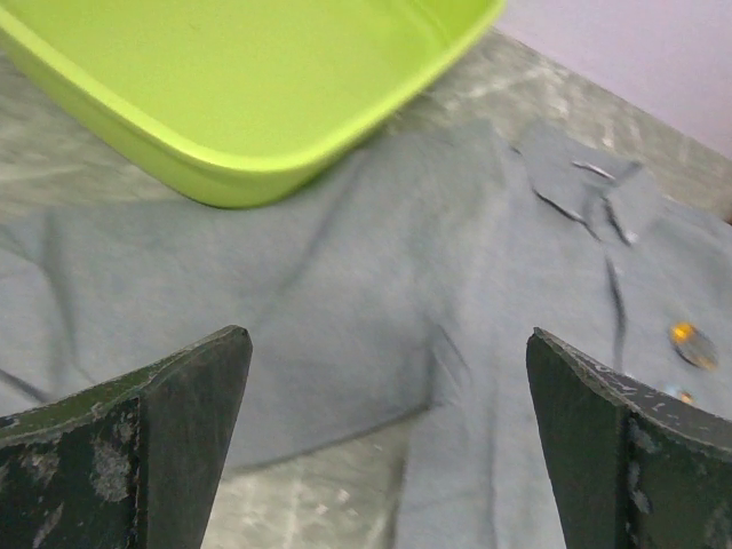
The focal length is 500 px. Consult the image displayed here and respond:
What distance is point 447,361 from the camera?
0.31 m

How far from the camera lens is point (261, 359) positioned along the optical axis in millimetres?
286

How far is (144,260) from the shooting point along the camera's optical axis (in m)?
0.29

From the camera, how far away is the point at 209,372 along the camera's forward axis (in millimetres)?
122

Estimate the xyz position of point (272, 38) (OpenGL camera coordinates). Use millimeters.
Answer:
(-74, 189, -401)

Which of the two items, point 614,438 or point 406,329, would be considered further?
point 406,329

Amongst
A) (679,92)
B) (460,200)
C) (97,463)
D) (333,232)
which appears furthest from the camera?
(679,92)

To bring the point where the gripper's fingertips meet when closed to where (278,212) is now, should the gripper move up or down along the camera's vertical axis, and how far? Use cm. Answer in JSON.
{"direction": "up", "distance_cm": 5.9}

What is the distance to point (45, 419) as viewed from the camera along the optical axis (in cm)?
8.3

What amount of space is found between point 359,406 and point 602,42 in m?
0.48

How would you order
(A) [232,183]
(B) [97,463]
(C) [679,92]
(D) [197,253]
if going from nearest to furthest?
(B) [97,463] → (A) [232,183] → (D) [197,253] → (C) [679,92]

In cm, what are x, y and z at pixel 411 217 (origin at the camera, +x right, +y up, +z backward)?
(3.5, 4.2, -36.8)

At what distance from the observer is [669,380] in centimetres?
38.0

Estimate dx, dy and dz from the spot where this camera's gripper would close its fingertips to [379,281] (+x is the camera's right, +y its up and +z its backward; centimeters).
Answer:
(0.3, 1.3, -18.5)

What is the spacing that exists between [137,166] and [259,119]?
90mm

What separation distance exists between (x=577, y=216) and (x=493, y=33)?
0.764 ft

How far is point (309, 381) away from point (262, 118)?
193mm

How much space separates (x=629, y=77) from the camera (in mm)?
537

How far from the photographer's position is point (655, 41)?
0.50 m

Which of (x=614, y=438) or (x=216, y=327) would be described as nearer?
(x=614, y=438)

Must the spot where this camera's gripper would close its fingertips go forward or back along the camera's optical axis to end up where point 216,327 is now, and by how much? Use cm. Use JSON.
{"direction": "forward", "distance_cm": 13.8}

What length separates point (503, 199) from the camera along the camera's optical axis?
1.206 feet

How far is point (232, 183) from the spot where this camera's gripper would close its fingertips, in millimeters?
158

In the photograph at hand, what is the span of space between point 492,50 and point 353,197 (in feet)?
0.88

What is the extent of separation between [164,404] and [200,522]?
3.8 centimetres

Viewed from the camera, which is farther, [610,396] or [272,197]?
[272,197]

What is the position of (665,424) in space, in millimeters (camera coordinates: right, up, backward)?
(47, -24, -73)
